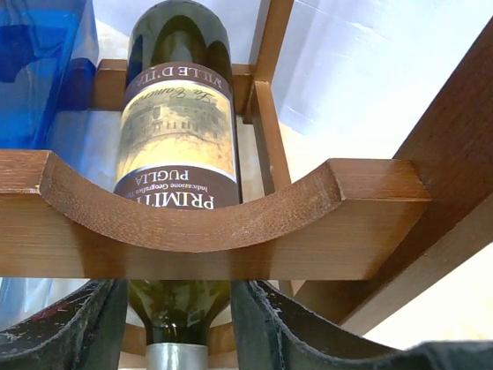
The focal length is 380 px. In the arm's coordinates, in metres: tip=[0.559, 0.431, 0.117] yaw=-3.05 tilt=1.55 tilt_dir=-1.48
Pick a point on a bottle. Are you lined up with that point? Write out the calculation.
Bottle: at (177, 158)
Spot straight below the gripper: (175, 301)
Error right in the image ≈ -0.001 m
Error up in the image ≈ 0.061 m
Image right, in the arm's axes = (cos(yaw), sin(yaw)) = (cos(-3.05), sin(-3.05)) = (-0.996, -0.091)
Image up, in the arm's axes = (-sin(yaw), cos(yaw)) = (0.091, -0.996)
Move = error right × image right + error up × image up = -0.001 × (-0.996, -0.091) + 0.061 × (0.091, -0.996) = (0.007, -0.061) m
New position = tip + move = (0.559, 0.431) + (0.007, -0.061) = (0.566, 0.370) m
Distance to move = √(0.007² + (-0.061)²) = 0.061 m
Lined up (within 0.02 m)? 0.061 ≥ 0.02, so no
